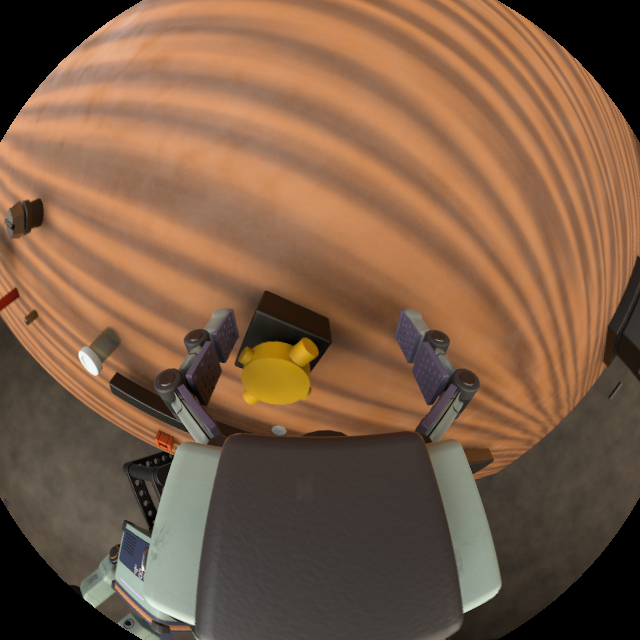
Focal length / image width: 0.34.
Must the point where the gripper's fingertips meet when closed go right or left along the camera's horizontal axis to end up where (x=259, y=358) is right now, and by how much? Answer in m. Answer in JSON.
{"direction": "left", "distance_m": 0.030}

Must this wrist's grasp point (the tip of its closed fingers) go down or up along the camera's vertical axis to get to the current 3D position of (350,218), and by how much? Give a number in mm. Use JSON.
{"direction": "up", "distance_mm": 65}

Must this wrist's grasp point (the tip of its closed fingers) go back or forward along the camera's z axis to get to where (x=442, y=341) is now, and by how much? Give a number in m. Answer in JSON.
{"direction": "back", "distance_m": 0.036}

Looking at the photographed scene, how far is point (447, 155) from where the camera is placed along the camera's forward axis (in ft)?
0.330

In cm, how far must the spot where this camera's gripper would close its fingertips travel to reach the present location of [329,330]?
1.2

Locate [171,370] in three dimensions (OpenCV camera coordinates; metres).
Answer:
(-0.067, 0.023, 0.082)

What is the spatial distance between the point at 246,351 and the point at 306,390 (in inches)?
1.63

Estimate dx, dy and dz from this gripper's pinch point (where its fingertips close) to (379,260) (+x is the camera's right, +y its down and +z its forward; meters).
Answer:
(0.042, -0.042, 0.001)

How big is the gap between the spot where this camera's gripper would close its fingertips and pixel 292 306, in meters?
0.022

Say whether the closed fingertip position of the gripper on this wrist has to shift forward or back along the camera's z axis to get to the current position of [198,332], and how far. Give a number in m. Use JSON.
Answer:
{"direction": "back", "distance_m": 0.033}

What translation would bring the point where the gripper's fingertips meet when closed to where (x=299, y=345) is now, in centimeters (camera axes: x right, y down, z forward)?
(-0.9, 1.2, -2.6)

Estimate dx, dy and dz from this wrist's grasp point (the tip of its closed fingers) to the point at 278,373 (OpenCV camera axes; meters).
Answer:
(-0.021, 0.027, -0.024)

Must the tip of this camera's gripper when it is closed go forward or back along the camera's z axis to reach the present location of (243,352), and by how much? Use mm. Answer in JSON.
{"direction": "back", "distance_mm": 22}

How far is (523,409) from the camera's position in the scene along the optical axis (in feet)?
0.981

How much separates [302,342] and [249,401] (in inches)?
2.29

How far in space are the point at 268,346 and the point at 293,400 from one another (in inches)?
1.52

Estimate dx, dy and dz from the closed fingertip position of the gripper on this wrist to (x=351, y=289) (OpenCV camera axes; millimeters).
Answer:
(24, -23, 12)

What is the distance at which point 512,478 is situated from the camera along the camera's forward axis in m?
1.428

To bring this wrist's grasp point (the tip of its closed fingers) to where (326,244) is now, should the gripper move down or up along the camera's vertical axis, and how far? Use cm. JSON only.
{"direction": "up", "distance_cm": 5.0}

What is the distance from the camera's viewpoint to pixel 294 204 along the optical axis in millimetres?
121
